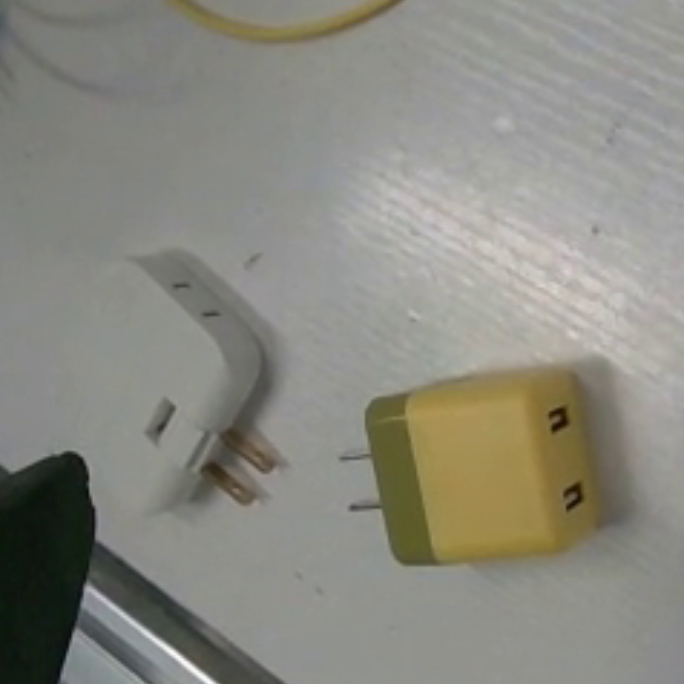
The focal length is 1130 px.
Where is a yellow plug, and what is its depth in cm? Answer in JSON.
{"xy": [484, 467], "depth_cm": 25.1}
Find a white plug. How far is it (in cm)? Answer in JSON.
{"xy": [191, 357], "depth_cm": 30.5}
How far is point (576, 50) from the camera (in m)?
0.25
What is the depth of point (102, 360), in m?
0.32
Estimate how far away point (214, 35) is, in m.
0.31
